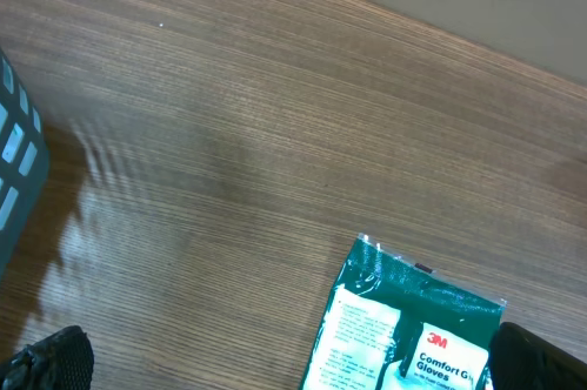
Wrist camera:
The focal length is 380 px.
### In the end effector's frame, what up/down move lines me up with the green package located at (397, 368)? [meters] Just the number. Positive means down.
0.155

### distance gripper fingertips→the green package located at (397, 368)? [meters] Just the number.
0.217

